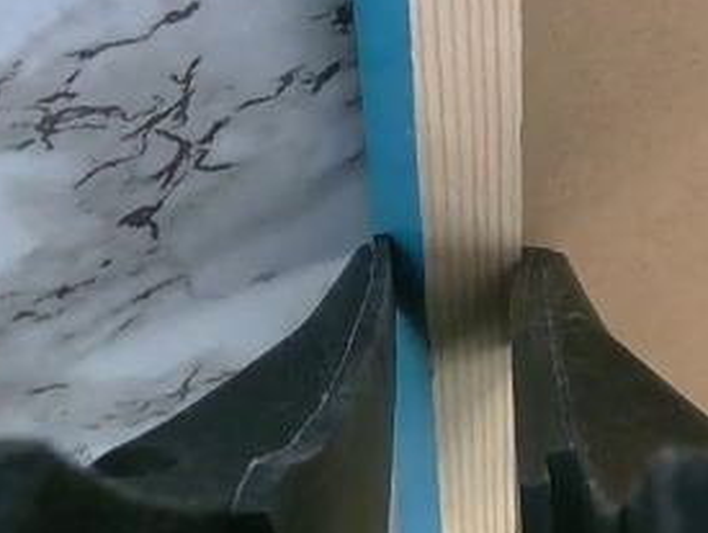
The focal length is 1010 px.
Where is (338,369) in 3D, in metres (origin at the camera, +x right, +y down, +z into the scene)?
(-0.001, 0.010, 0.098)

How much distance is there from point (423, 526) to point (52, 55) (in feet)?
0.342

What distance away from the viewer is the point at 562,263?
0.131 m

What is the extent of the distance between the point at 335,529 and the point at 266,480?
15 mm

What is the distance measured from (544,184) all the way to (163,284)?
0.059 meters

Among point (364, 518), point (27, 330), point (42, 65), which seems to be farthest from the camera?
point (27, 330)

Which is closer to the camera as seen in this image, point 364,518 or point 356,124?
point 364,518

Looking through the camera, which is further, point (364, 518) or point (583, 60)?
point (583, 60)

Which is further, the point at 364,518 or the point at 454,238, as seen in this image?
the point at 454,238

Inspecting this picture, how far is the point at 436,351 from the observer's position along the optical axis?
0.154 m

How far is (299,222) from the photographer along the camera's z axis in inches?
6.01

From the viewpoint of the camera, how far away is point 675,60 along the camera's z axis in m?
0.153

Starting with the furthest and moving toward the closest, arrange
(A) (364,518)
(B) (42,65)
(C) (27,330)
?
1. (C) (27,330)
2. (B) (42,65)
3. (A) (364,518)

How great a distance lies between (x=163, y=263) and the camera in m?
0.149

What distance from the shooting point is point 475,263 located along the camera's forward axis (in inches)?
5.76

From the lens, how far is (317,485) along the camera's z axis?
7.6 centimetres

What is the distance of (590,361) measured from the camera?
97mm

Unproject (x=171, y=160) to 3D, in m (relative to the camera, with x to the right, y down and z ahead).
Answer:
(-0.024, -0.014, 0.140)

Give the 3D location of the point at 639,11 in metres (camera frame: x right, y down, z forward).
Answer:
(0.043, -0.038, 0.145)

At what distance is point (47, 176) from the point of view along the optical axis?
0.136 m

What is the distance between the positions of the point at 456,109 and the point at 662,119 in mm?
46

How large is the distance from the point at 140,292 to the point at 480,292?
0.048 meters

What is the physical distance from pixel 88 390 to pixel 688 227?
10.2cm
